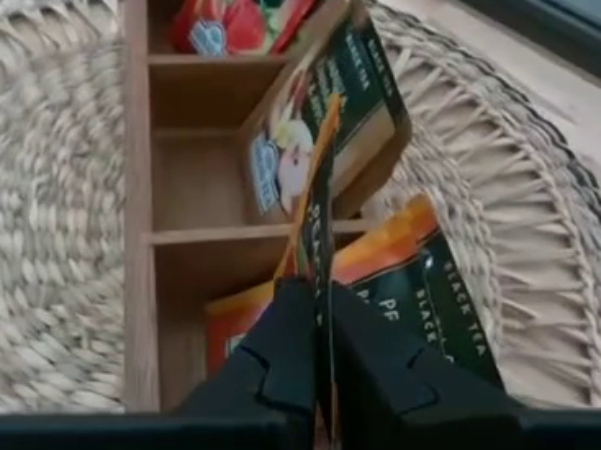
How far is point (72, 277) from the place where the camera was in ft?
0.628

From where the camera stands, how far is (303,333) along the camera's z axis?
3.17 inches

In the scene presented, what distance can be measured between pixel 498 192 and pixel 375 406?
0.659 feet

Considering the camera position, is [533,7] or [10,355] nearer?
[10,355]

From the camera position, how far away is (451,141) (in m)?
0.261

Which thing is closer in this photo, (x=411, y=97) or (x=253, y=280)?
(x=253, y=280)

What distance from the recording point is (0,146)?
218 mm

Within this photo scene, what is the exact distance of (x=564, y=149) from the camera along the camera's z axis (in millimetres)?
269

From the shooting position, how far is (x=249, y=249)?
6.34 inches

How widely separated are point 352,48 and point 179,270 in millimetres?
88

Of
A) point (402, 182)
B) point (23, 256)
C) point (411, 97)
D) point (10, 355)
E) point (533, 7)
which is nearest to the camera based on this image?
point (10, 355)

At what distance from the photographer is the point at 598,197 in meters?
0.256

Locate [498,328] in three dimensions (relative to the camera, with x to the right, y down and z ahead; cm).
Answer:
(7.5, 3.9, 21.0)

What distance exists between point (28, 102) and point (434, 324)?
209 millimetres

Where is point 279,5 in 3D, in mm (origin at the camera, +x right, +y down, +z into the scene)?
(-9, -86, 205)

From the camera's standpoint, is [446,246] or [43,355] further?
[43,355]

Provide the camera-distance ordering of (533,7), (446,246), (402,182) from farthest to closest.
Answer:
(533,7) > (402,182) > (446,246)

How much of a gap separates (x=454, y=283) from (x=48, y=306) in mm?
140

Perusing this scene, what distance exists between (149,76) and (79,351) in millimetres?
101

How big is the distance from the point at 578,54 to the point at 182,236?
0.272 m

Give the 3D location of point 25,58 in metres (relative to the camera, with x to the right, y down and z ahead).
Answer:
(-0.136, -0.083, 0.251)

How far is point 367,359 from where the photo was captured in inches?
2.85

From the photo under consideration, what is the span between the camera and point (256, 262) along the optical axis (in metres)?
0.167
